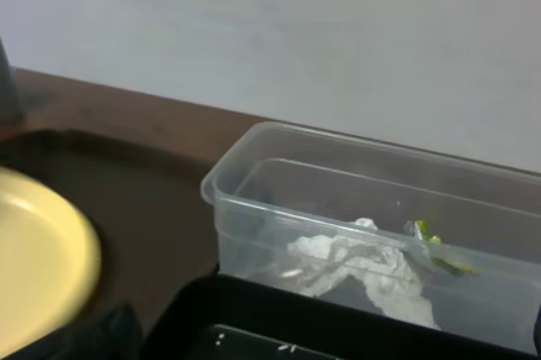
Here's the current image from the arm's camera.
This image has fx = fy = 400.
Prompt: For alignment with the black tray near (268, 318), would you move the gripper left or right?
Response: Left.

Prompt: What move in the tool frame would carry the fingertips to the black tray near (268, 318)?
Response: Left 0.043 m, then down 0.126 m, then forward 0.140 m.

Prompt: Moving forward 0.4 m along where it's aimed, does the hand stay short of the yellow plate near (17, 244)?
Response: No.

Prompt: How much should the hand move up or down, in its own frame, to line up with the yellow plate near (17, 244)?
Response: Down 0.104 m.

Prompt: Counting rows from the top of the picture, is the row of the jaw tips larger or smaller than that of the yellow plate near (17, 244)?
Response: Larger.

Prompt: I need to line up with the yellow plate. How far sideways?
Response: Left 0.251 m.

